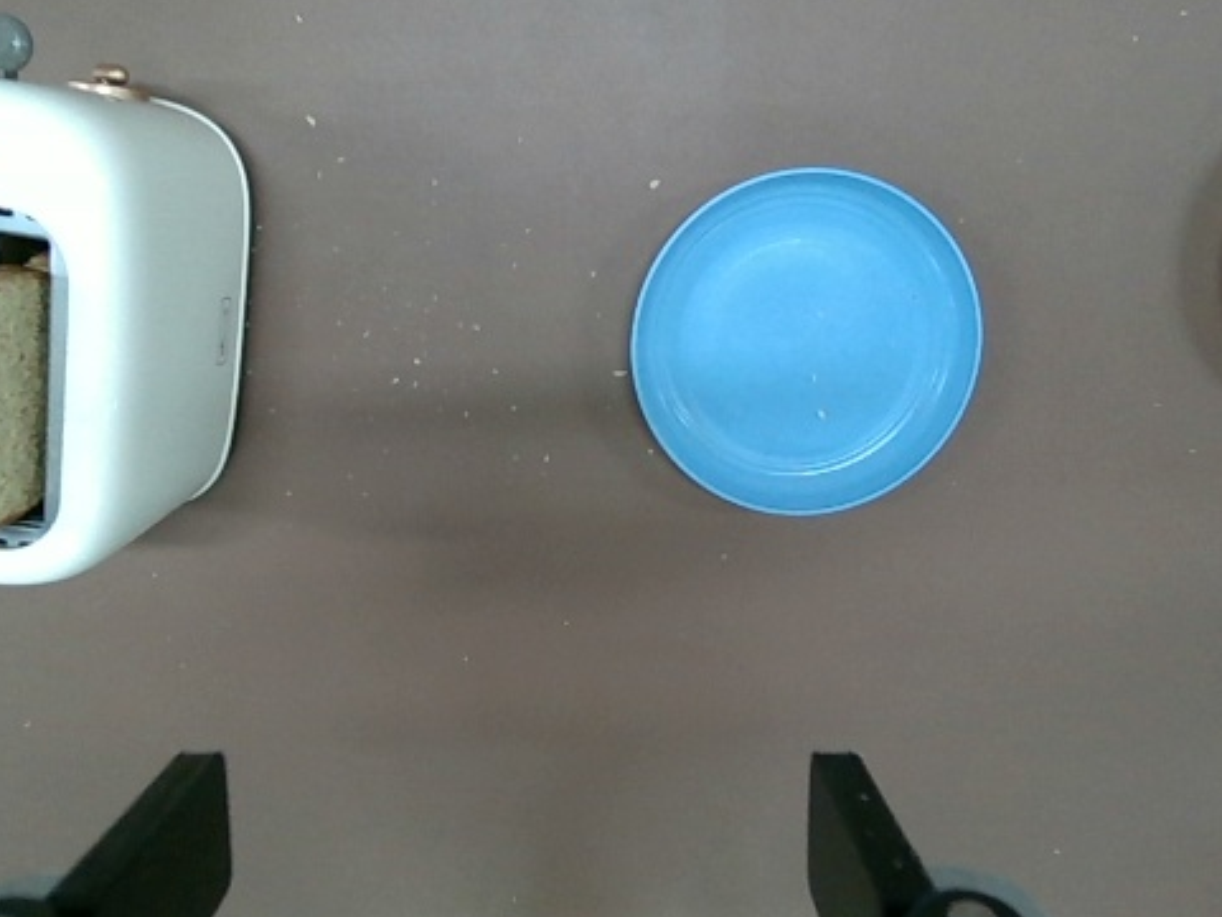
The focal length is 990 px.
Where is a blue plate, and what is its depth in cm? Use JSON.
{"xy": [811, 318], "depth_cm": 57.1}
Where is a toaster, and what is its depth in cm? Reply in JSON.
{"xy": [100, 174], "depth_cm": 40.6}
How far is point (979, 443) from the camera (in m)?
0.594
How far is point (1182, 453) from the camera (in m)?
0.596
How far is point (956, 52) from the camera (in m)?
0.546
